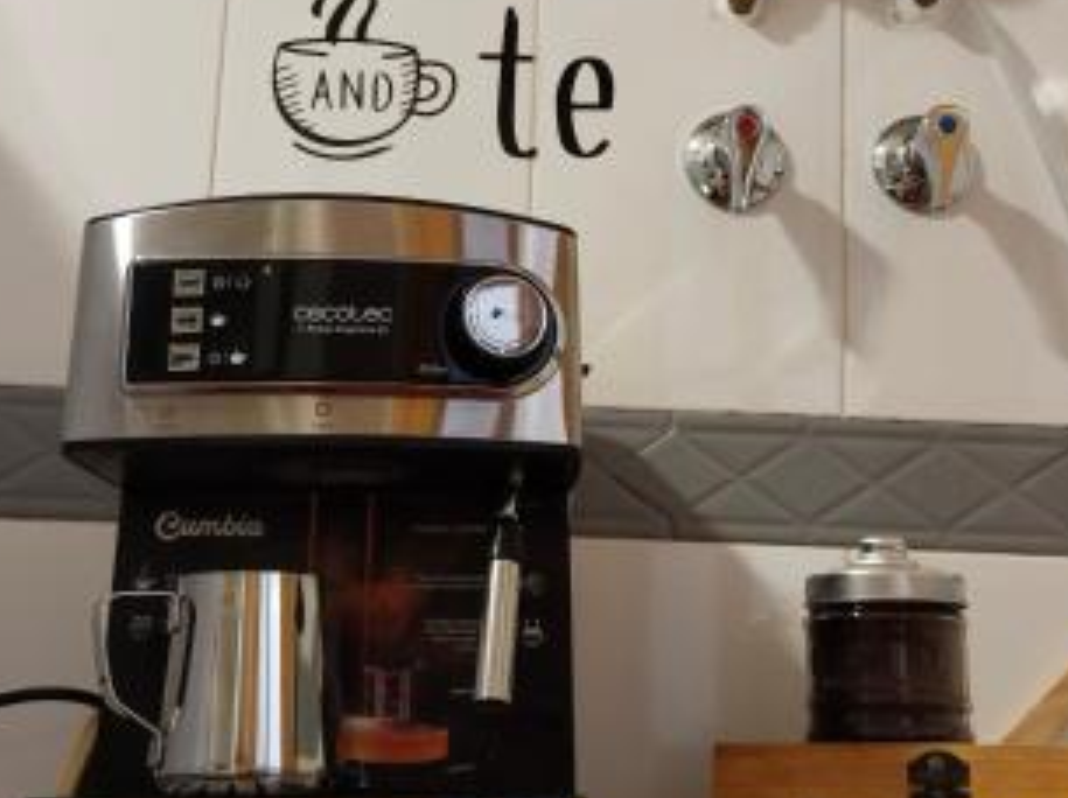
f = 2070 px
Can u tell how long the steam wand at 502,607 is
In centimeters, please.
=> It measures roughly 10.2 cm.
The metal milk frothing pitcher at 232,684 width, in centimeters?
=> It measures about 9.6 cm.
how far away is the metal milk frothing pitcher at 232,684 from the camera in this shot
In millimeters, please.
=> About 900 mm.
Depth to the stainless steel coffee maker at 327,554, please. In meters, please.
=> I'd say 0.986 m.
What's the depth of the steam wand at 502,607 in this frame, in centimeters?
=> Estimated at 91.0 cm.
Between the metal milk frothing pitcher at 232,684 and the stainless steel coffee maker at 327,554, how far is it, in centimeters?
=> Best guess: 10.3 cm.
